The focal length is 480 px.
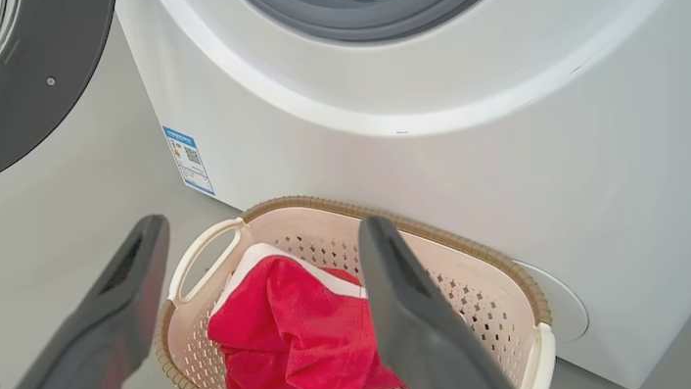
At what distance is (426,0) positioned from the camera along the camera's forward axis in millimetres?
363

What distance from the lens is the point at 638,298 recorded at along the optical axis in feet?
1.374

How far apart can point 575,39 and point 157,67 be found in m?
0.454

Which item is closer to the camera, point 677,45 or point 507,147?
point 677,45

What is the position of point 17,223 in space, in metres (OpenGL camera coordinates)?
(-0.555, -0.051, -0.735)

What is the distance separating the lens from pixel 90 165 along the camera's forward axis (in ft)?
2.785

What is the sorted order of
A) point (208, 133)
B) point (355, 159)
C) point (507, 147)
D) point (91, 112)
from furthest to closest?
1. point (91, 112)
2. point (208, 133)
3. point (355, 159)
4. point (507, 147)

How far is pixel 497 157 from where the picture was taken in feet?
1.314

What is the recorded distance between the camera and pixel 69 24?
429 mm

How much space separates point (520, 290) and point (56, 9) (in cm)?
48.7

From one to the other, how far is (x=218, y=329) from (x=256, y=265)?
0.077m

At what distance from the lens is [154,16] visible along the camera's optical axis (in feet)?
1.682

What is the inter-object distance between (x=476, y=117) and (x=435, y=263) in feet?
0.526

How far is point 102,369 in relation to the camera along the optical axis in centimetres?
6.7

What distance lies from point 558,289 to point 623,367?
10.1 centimetres

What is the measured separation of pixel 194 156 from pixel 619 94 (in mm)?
509

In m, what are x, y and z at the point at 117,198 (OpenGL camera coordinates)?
(-0.384, -0.007, -0.768)

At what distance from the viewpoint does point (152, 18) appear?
1.698 ft

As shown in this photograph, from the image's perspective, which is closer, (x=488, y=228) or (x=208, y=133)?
(x=488, y=228)

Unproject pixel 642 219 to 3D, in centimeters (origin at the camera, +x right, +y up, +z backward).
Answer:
(19.9, -1.7, -37.2)

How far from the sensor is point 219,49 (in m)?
0.502

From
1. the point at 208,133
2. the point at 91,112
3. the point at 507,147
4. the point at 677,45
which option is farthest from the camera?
the point at 91,112
